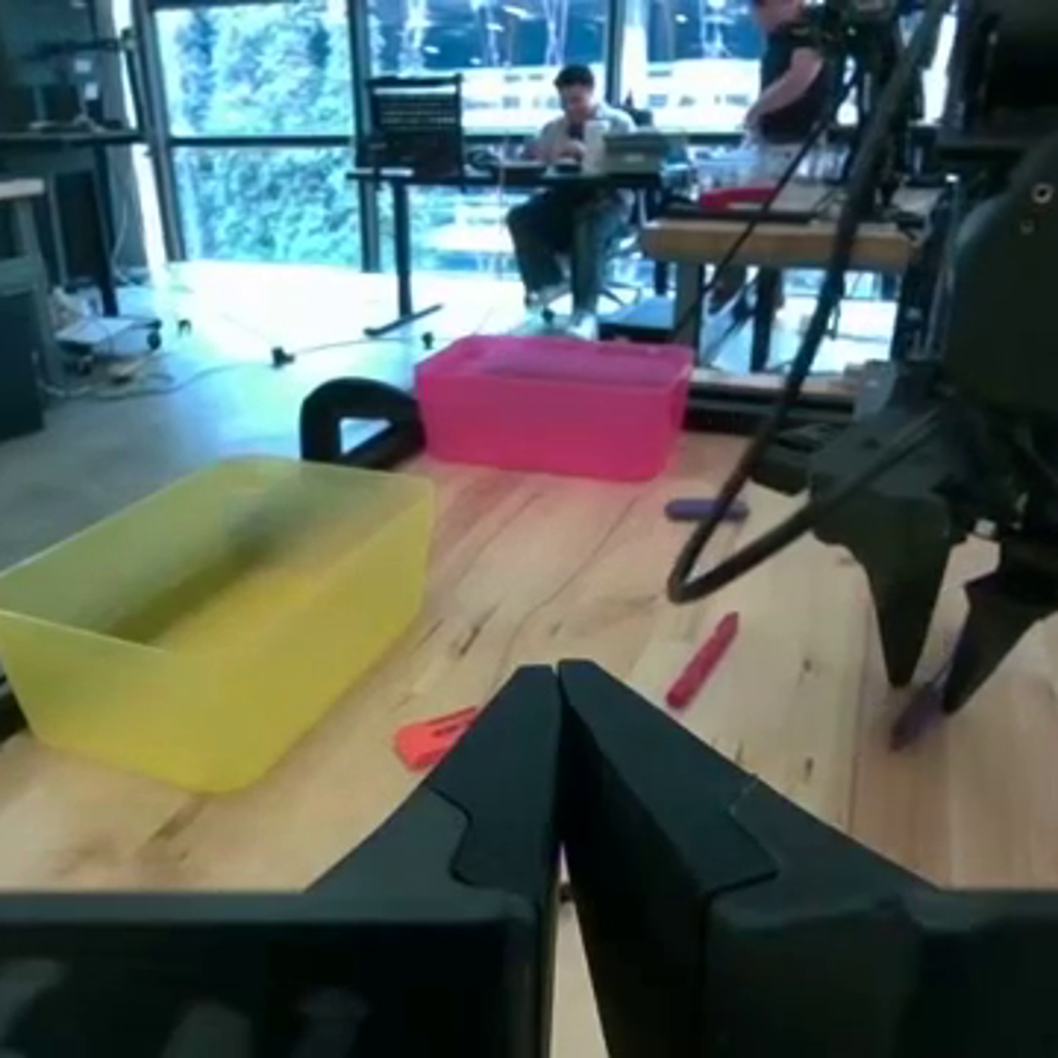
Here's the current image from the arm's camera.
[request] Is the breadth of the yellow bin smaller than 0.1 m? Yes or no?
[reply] no
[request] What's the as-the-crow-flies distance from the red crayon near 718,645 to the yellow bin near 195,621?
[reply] about 0.255 m
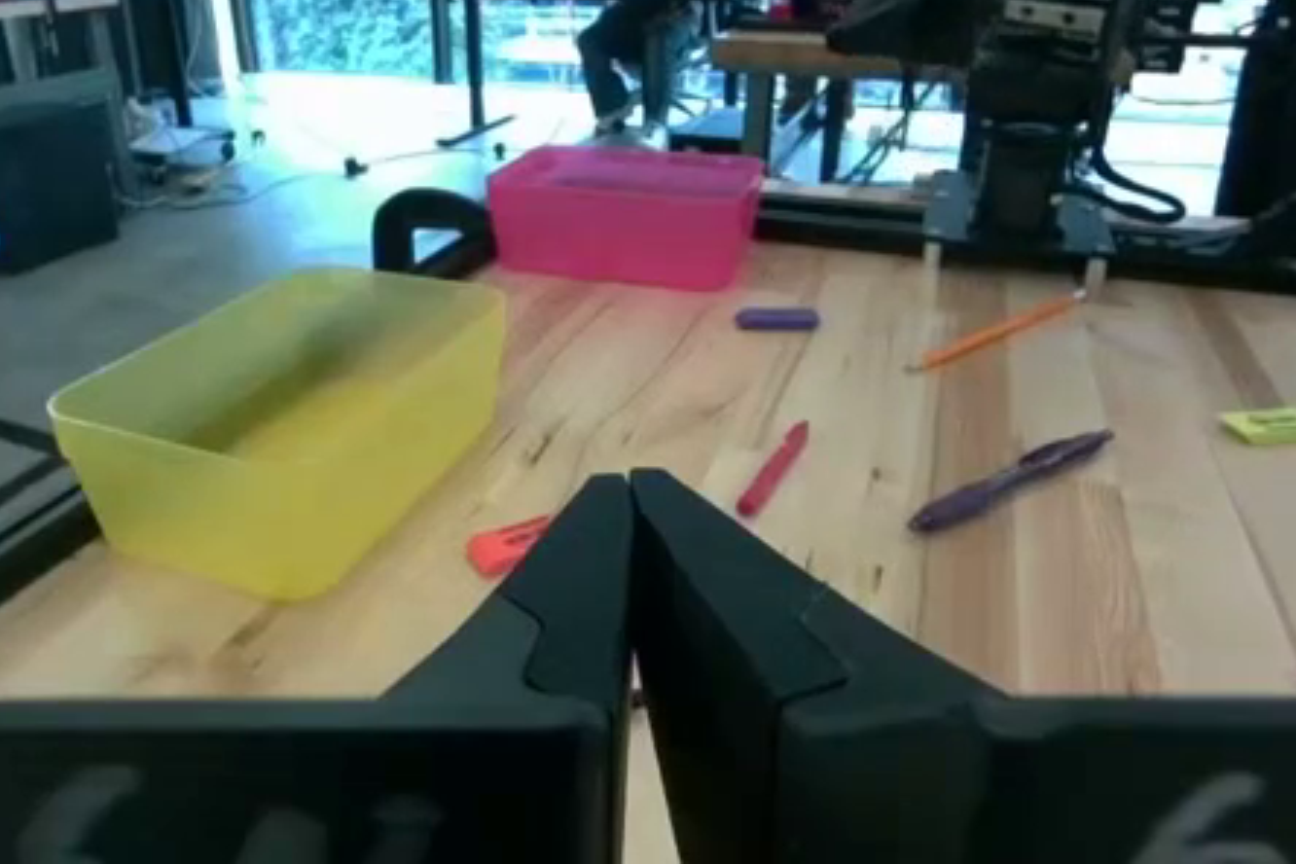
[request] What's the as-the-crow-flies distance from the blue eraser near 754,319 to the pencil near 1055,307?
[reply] about 0.195 m
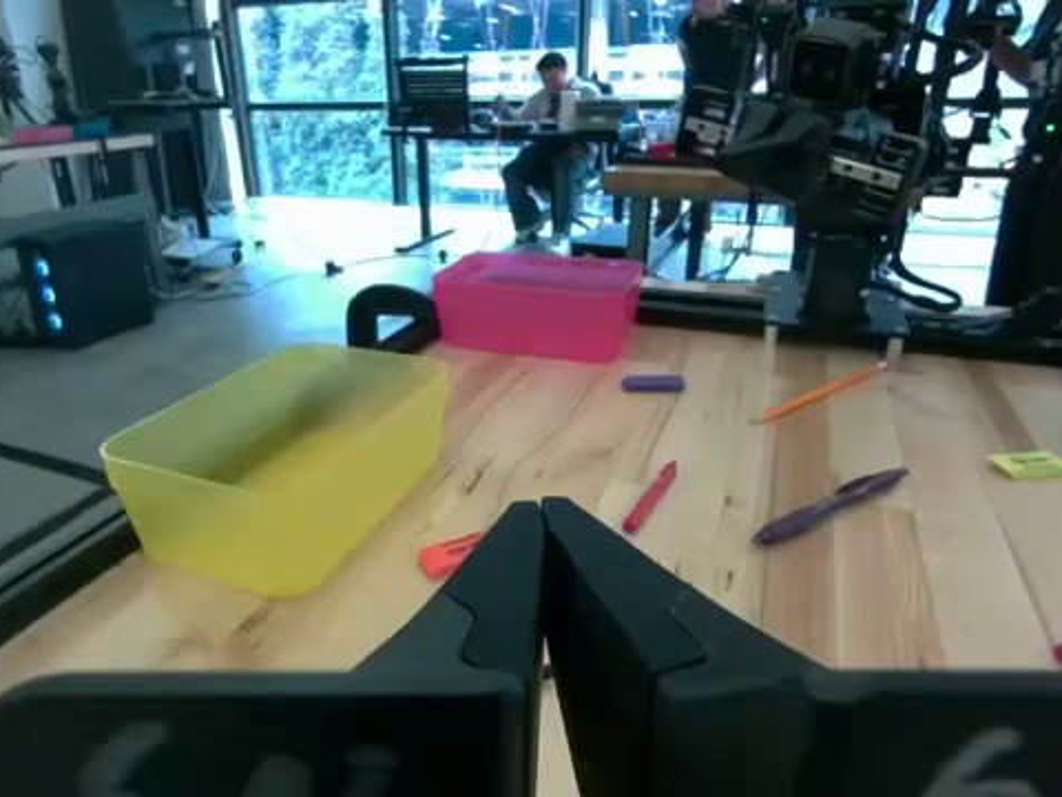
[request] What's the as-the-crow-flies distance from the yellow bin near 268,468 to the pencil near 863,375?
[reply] about 0.488 m
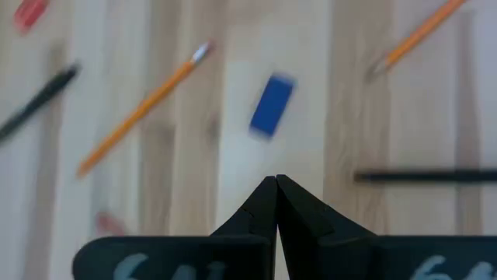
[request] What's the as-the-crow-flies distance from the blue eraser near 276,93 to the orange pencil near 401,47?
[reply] about 0.095 m
